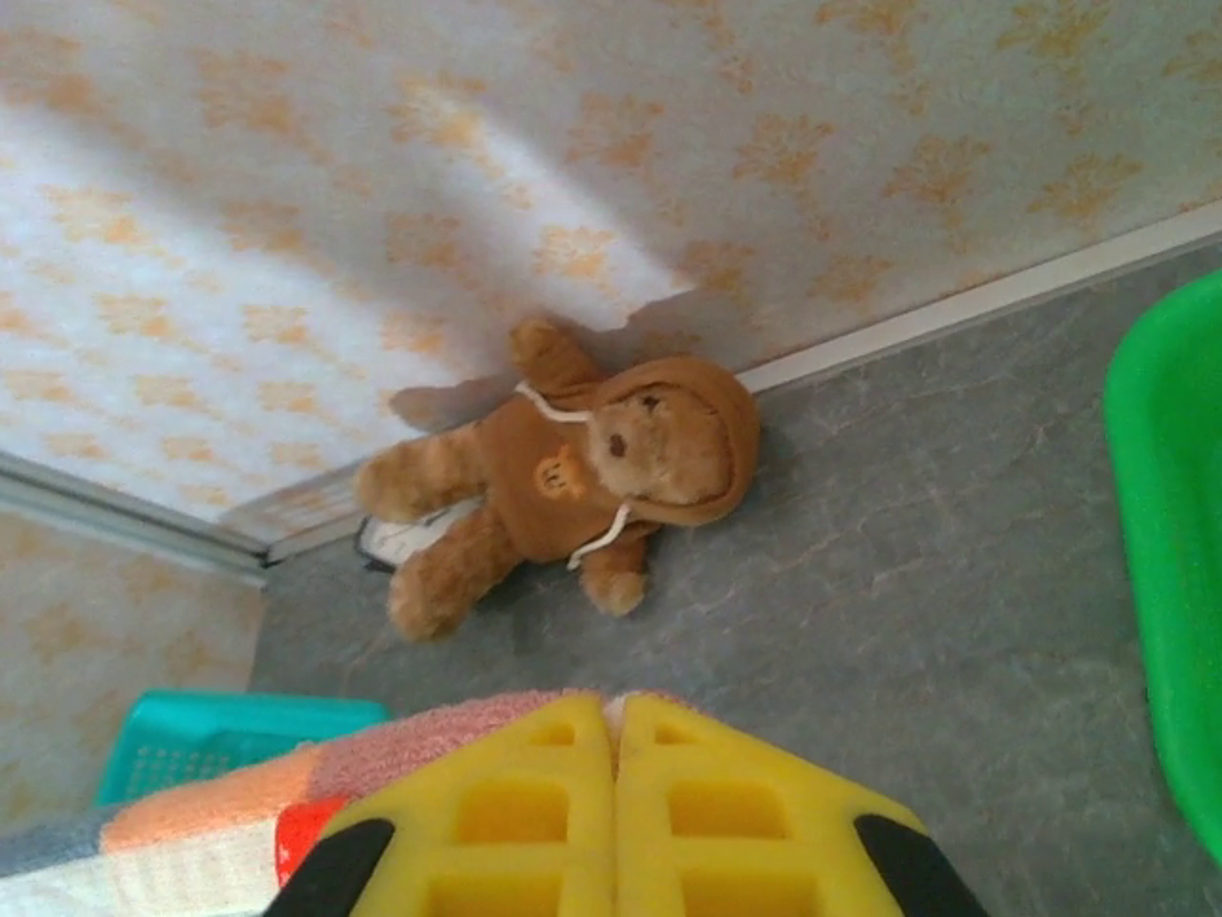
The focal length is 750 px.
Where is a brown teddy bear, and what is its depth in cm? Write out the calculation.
Pixel: (592, 459)
Edge pixels: (398, 628), (695, 358)
Apparent size = √((695 - 398)² + (628 - 358)²) = 401 px
True size ≈ 28.1 cm
Depth = focal length · true size / apparent size = 750 · 28.1 / 401 = 52.6 cm
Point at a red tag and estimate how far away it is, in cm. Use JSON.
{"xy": [298, 826], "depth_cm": 10.4}
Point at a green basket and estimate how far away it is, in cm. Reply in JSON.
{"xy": [1165, 377], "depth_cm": 33.6}
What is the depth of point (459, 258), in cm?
48.0
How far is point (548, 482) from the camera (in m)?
0.527
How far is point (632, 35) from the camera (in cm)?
35.5
